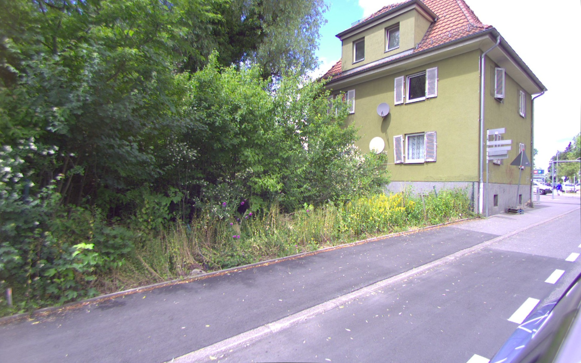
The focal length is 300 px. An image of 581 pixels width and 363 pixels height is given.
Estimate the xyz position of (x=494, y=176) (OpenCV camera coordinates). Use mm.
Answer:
(8942, -70, 12935)

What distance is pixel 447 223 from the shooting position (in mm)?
9836

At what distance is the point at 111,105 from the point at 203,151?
2.75m

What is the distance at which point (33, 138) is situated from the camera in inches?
138

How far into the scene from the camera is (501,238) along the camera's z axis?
25.6 ft

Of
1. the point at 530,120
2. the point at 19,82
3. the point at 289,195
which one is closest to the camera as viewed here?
the point at 19,82

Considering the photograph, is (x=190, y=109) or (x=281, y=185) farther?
(x=281, y=185)

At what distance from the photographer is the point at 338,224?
7.04m

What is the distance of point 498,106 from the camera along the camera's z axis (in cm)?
1326

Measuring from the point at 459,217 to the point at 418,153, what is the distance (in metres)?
4.28

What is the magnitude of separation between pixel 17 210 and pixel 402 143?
46.0ft

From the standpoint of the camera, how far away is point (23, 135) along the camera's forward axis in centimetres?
342

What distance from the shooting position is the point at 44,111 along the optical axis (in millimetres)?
3393

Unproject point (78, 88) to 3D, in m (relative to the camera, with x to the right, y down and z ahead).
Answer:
(-2.56, -1.06, 3.70)

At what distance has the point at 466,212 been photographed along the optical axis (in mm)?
11251

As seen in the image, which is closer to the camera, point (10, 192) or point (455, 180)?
point (10, 192)

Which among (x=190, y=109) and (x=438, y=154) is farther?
(x=438, y=154)

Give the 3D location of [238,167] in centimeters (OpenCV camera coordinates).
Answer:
(-122, -27, 764)

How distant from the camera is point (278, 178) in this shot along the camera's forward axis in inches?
271

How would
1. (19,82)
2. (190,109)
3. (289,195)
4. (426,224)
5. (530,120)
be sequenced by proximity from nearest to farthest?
(19,82) → (190,109) → (289,195) → (426,224) → (530,120)

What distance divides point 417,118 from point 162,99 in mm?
11903

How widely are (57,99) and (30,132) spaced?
1.55 ft

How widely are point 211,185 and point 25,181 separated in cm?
336
